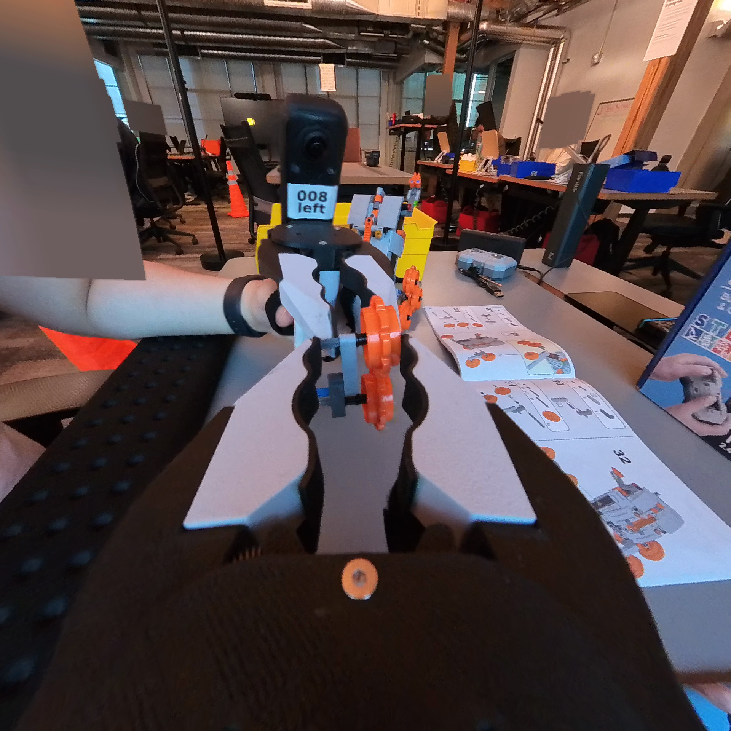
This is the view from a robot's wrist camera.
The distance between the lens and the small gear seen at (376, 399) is 15.1 centimeters.
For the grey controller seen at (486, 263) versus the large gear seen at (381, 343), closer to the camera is the large gear.
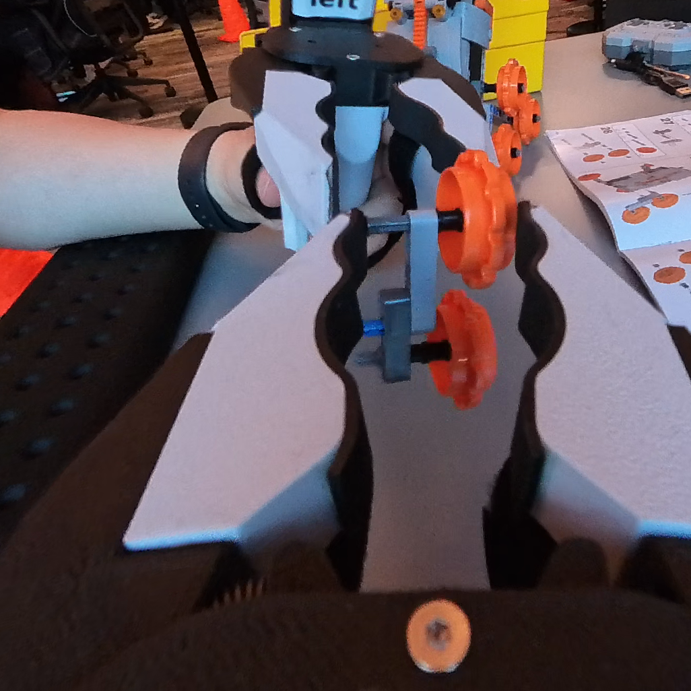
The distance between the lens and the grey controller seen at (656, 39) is 44.3 centimeters.
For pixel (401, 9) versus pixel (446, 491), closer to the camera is pixel (446, 491).
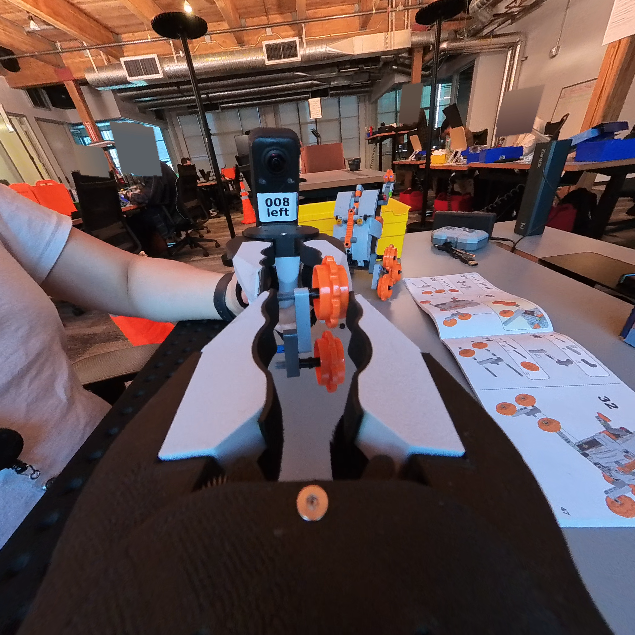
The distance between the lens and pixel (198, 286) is 36.5 centimeters.
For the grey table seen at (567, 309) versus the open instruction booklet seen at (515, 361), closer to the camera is the open instruction booklet.
